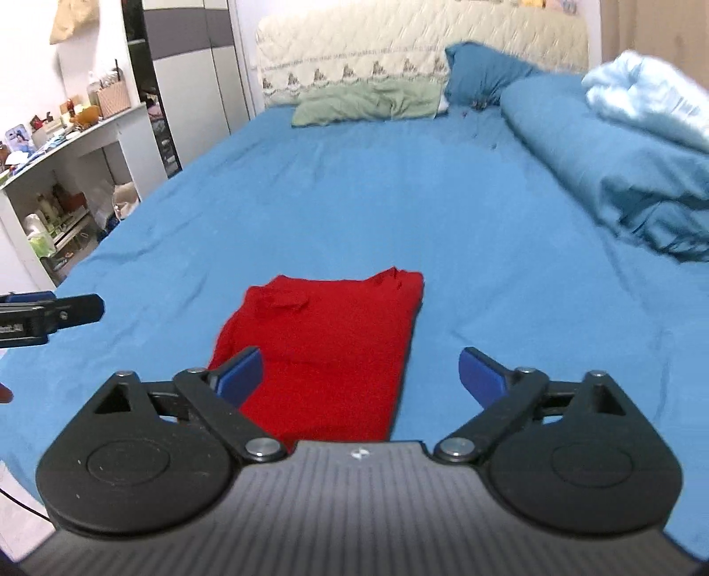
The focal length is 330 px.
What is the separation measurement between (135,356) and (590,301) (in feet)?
2.156

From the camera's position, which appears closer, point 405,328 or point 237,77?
point 405,328

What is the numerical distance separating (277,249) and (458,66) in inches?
48.28

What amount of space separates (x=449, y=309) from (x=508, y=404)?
0.351 metres

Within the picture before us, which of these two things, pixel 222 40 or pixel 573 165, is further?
pixel 222 40

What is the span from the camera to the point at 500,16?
1.055m

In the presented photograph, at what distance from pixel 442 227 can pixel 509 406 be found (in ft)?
1.706

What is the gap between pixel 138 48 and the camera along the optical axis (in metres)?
0.891

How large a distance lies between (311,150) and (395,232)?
57.1 cm

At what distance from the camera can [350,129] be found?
1133 mm

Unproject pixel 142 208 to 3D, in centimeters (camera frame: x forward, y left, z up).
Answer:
(78.5, 62.4, 20.0)

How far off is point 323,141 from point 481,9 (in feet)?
3.420

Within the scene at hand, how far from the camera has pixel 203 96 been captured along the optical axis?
1384 millimetres

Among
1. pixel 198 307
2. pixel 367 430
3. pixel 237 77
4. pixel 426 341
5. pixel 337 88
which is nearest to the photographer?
pixel 367 430

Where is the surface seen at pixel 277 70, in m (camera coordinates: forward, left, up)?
(1.507, 0.447, 1.138)

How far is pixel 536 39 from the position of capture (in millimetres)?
1058

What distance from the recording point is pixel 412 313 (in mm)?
403

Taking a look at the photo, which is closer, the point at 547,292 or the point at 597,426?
the point at 597,426

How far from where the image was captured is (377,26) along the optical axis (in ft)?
4.104

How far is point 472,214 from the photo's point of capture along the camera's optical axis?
58.7 centimetres

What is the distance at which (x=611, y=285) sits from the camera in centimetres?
38.3

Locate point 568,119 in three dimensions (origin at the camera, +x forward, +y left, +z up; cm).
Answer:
(59.1, -49.2, 37.3)

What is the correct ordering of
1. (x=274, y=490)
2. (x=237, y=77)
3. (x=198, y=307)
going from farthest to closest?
(x=237, y=77), (x=198, y=307), (x=274, y=490)
